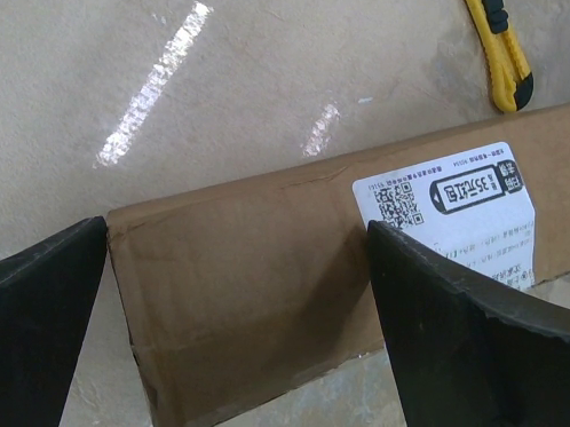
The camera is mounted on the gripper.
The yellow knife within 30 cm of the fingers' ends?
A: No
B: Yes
B
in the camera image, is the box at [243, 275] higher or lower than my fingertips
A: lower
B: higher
A
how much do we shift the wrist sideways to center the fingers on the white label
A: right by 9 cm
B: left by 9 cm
A
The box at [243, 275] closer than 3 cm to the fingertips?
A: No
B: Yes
B
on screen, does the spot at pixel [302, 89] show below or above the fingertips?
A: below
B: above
B
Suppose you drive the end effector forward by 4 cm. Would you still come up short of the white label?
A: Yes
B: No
B
